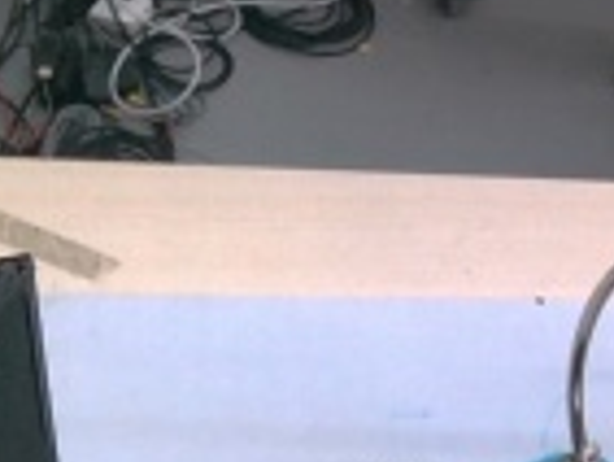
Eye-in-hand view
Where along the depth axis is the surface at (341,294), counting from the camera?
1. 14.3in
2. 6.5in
1.
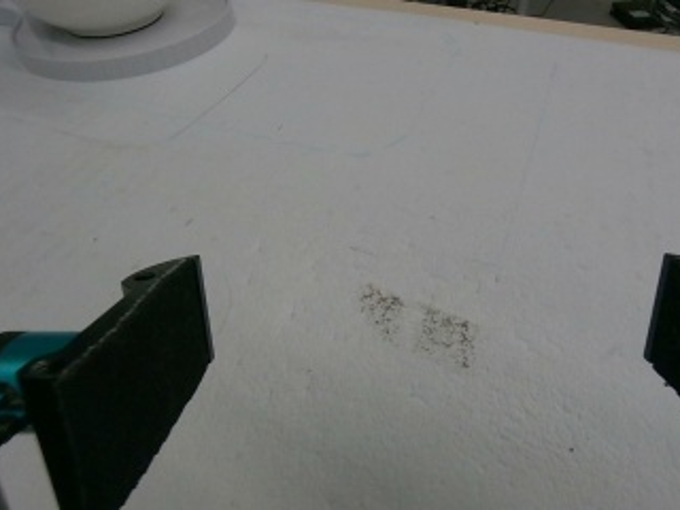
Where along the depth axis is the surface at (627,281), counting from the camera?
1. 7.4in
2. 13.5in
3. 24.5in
1.
